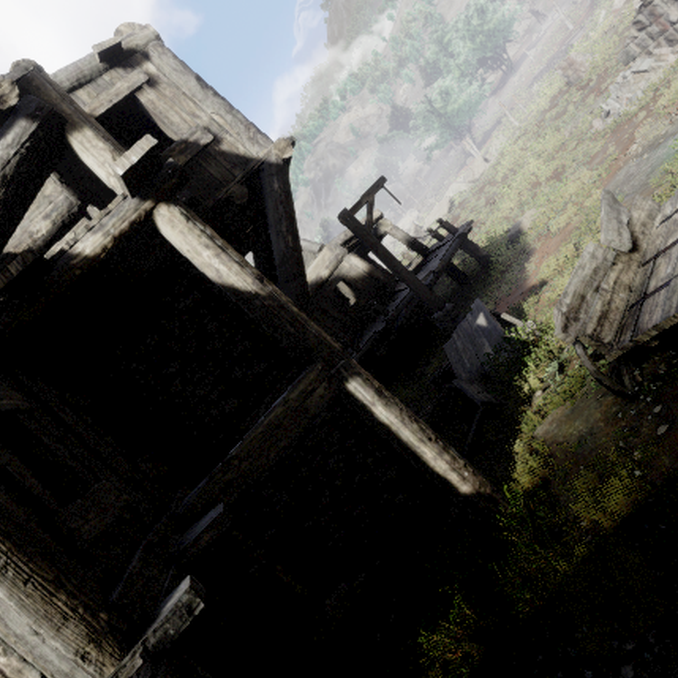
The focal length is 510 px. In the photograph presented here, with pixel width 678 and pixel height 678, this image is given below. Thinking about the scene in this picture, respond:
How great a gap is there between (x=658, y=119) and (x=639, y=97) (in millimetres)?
3713

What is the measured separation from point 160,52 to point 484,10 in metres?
93.3

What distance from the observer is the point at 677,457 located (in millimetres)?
4562

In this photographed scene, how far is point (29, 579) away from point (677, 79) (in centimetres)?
1765

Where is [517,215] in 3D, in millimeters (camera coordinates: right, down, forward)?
(7111, -4858, 20960)

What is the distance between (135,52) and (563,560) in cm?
888

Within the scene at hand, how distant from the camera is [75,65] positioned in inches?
302

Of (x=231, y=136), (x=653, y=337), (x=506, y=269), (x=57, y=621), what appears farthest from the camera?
(x=506, y=269)

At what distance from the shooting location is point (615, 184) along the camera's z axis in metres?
12.7

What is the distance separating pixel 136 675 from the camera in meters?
2.43

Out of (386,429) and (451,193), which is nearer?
(386,429)

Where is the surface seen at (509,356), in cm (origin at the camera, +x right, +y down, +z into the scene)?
(296, 33, 897)

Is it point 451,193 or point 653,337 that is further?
point 451,193

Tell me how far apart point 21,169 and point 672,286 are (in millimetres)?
6443

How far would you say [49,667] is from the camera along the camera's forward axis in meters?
2.50

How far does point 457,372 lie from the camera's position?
11.0 m

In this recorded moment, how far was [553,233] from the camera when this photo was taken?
14106mm

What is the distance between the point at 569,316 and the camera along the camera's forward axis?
5.30 metres

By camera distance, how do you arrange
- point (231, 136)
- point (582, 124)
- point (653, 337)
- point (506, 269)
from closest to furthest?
point (653, 337) < point (231, 136) < point (506, 269) < point (582, 124)

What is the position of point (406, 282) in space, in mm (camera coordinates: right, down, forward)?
(1721, -1415, 13164)

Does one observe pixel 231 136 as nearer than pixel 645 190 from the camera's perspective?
Yes

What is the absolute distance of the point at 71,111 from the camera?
5369 mm

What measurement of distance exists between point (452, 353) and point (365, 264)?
8.36m
